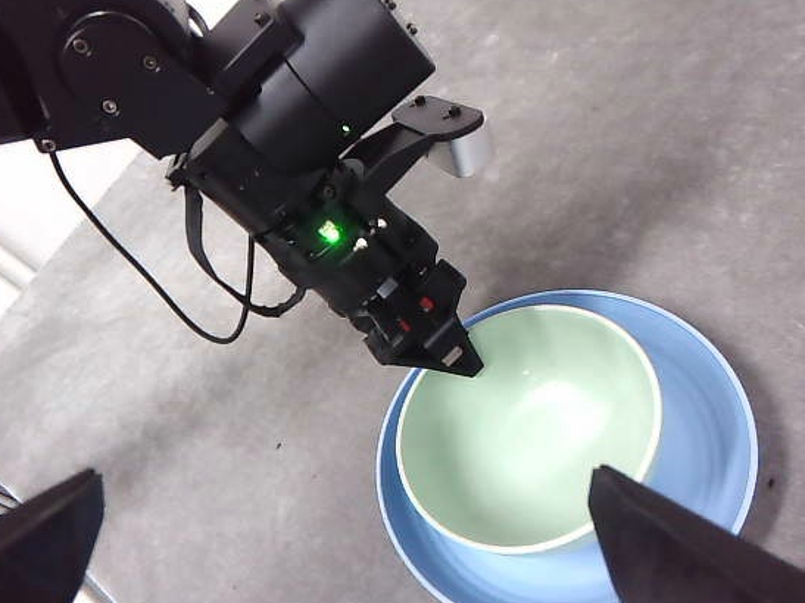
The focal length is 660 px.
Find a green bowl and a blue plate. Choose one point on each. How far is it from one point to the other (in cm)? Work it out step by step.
Green bowl: pixel (526, 421), depth ≈ 38.5 cm
Blue plate: pixel (705, 449), depth ≈ 34.0 cm
Gap across the image ≈ 7.9 cm
Depth gap = 38.5 − 34.0 = 4.5 cm
Total distance = √(gap across the image² + depth gap²) = √(7.9² + 4.5²) = 9.1 cm
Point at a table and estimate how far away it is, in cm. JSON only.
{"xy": [233, 465], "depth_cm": 48.6}
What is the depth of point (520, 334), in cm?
37.8
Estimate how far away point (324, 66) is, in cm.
25.7
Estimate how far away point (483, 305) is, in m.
0.459
